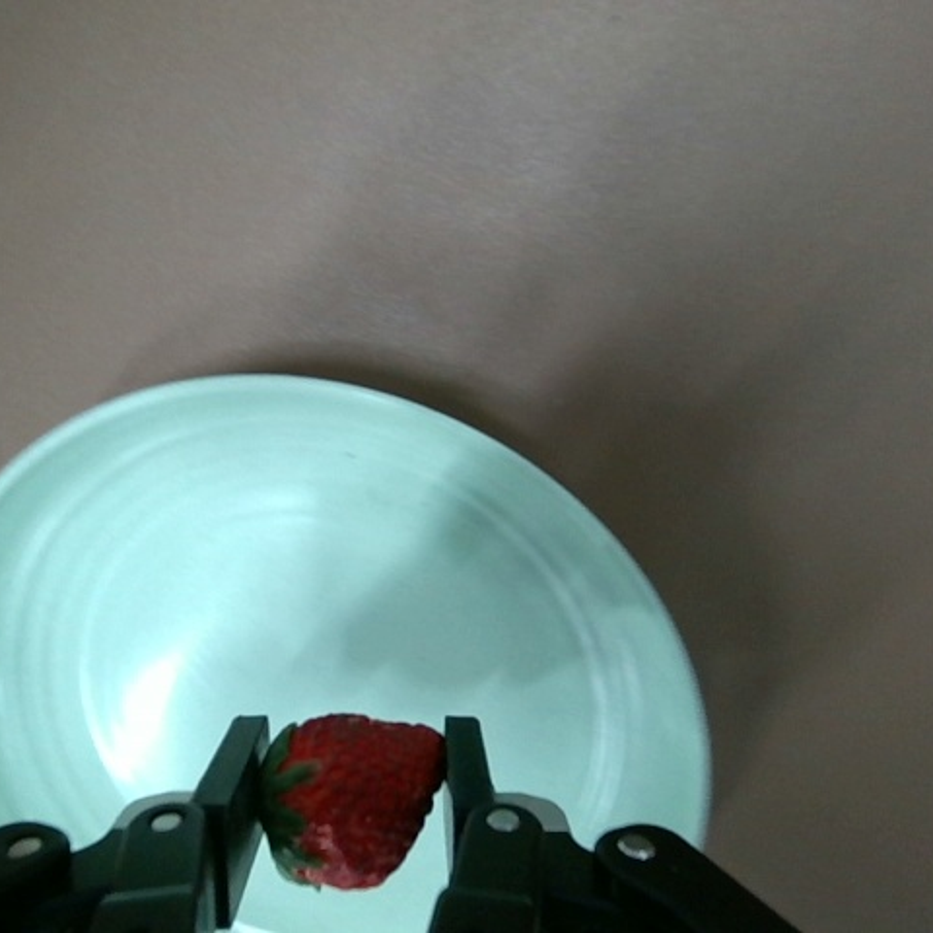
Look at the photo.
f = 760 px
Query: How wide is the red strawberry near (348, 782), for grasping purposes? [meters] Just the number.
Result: 0.031
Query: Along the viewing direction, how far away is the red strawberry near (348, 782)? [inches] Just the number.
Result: 5.2
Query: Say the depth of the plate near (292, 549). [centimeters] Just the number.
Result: 19.0
